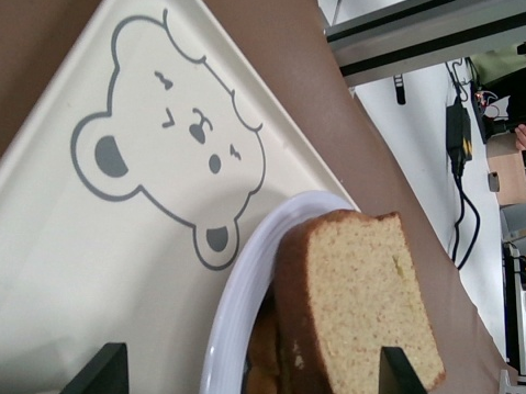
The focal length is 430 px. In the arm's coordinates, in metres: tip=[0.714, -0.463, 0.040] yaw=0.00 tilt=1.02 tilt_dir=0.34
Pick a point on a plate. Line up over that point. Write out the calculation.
Plate: pixel (250, 276)
Where the gripper would land: (232, 367)
Error right in the picture ≈ 0.012 m
Error up in the picture ≈ 0.037 m
Picture right, in the arm's axes = (cos(yaw), sin(yaw)) = (cos(0.00), sin(0.00)) = (1.000, 0.000)
Picture up, in the arm's axes = (-sin(yaw), cos(yaw)) = (0.000, 1.000)
Move = error right · picture right + error up · picture up = 0.012 · (1.000, 0.000) + 0.037 · (0.000, 1.000) = (0.012, 0.037) m
Target = tip + move = (0.714, -0.463) + (0.012, 0.037) = (0.726, -0.426) m
Length of the move = √(0.012² + 0.037²) = 0.039 m
Lined up to begin with (within 0.02 m)? 0.039 ≥ 0.02, so no
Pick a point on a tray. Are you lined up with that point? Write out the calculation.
Tray: pixel (111, 221)
Where the gripper would land: (232, 367)
Error right in the picture ≈ -0.039 m
Error up in the picture ≈ 0.058 m
Picture right, in the arm's axes = (cos(yaw), sin(yaw)) = (cos(0.00), sin(0.00)) = (1.000, 0.000)
Picture up, in the arm's axes = (-sin(yaw), cos(yaw)) = (0.000, 1.000)
Move = error right · picture right + error up · picture up = -0.039 · (1.000, 0.000) + 0.058 · (0.000, 1.000) = (-0.039, 0.058) m
Target = tip + move = (0.714, -0.463) + (-0.039, 0.058) = (0.675, -0.405) m
Length of the move = √((-0.039)² + 0.058²) = 0.070 m
Lined up (within 0.02 m)? 0.070 ≥ 0.02, so no
